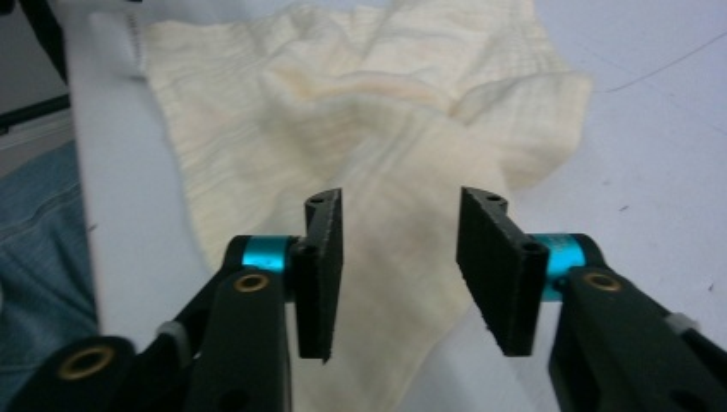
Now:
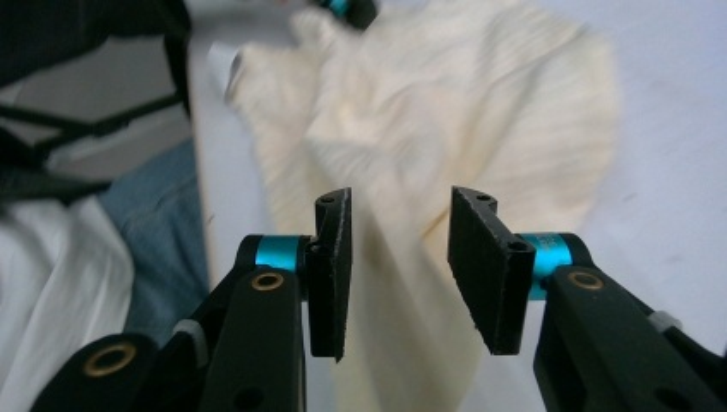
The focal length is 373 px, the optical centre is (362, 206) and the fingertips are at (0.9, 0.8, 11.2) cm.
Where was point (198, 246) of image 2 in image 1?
[90, 261]
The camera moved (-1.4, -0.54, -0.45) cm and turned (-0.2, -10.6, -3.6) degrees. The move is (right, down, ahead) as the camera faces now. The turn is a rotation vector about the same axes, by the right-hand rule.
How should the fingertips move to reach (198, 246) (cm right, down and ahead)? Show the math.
Same point in image 1: (90, 261)
Lens distortion: small, but the parallax is too slight for a reliable depth
Depth by eye ~ 32.4 cm
Right of the camera = (x - centre x) * depth / focal length = (198 - 362) * 32.4 / 373 = -14.2 cm
Down from the camera = (y - centre y) * depth / focal length = (246 - 206) * 32.4 / 373 = 3.5 cm
Offset = (right, down, depth) - fingertips = (-14.2, 3.5, 32.4) - (0.9, 0.8, 11.2) = (-15.1, 2.7, 21.2) cm
Is that point where the fingertips would close? no
